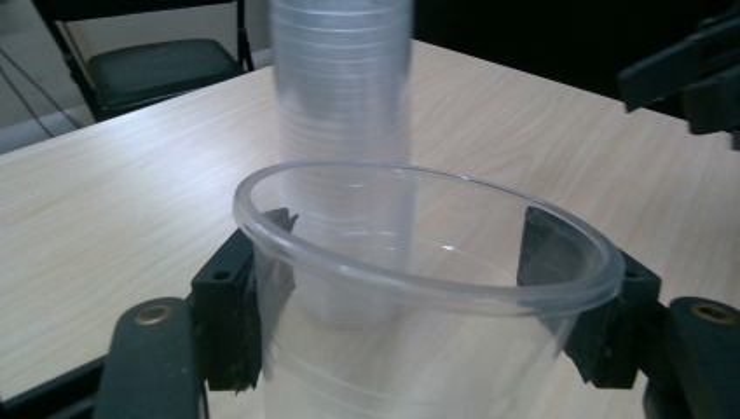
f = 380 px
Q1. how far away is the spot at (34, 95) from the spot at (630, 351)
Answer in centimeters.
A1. 151.5cm

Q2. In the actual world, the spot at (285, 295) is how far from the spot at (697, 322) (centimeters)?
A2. 6.9cm

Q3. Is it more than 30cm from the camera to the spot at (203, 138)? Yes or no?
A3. yes

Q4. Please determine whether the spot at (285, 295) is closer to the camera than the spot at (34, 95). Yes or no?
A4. yes

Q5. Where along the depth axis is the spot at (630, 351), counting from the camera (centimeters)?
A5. 7.4cm

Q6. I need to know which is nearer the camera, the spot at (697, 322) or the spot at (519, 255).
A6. the spot at (697, 322)

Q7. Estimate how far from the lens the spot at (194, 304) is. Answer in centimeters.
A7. 7.0cm

